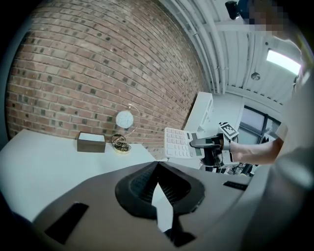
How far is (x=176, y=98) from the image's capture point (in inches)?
40.84

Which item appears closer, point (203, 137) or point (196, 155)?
point (196, 155)

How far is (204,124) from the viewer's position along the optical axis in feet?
4.86

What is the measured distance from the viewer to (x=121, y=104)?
0.59 m

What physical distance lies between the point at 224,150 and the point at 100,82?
78.4cm

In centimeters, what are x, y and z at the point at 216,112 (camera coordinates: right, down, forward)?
(178.3, -37.3, 189.8)

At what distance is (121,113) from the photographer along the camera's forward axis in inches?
19.60

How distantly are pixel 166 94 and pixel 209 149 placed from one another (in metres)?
0.81

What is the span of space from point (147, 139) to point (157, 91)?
0.59m

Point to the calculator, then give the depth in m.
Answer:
(181,142), 0.256 m

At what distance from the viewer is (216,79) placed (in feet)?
4.38

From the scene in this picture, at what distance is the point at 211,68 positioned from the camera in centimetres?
118.7

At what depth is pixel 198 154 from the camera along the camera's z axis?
0.767 feet

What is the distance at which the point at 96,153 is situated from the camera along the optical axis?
16.85 inches

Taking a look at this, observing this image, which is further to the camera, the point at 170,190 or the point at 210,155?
the point at 210,155

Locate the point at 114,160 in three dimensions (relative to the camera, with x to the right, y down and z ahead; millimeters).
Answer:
(-312, 255, 458)

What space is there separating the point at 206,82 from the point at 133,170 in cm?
237.6

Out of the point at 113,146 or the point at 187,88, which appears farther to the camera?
the point at 187,88
